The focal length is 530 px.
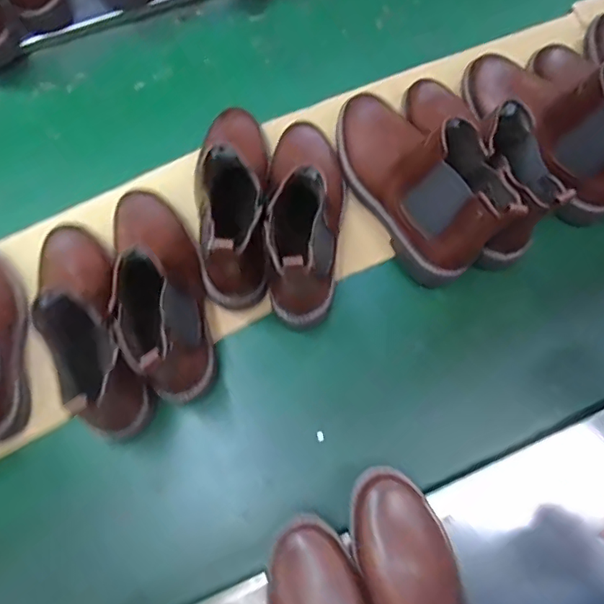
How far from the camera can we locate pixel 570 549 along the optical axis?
56.1 centimetres

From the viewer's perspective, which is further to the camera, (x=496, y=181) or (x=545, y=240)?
(x=545, y=240)

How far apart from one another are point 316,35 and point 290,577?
73.8 centimetres

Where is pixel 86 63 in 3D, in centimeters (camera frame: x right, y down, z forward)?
(-31.5, -34.8, 76.8)

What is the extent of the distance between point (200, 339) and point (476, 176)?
1.133ft

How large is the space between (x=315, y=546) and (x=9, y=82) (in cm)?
74.7

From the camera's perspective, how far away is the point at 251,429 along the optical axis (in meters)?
0.614

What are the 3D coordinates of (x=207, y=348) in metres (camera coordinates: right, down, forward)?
(-0.106, 0.052, 0.589)

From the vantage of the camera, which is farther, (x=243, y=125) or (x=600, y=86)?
(x=243, y=125)

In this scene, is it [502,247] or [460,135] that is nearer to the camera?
[460,135]

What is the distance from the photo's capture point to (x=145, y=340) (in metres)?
0.544

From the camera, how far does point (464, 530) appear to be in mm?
561

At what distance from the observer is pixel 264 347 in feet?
2.098

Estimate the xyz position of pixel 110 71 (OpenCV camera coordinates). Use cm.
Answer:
(-28.1, -33.9, 77.4)

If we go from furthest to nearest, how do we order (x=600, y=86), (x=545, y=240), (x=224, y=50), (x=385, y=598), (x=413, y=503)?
(x=224, y=50), (x=545, y=240), (x=600, y=86), (x=413, y=503), (x=385, y=598)

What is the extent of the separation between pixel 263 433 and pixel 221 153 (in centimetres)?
31.7

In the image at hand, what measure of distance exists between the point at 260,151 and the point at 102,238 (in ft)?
0.749

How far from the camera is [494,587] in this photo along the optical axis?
541 millimetres

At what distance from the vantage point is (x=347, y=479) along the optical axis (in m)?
0.620

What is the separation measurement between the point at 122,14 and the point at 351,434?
678 millimetres

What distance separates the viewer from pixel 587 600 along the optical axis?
531 millimetres

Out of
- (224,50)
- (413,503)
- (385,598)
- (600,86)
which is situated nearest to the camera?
(385,598)

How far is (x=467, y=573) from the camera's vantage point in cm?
54.7
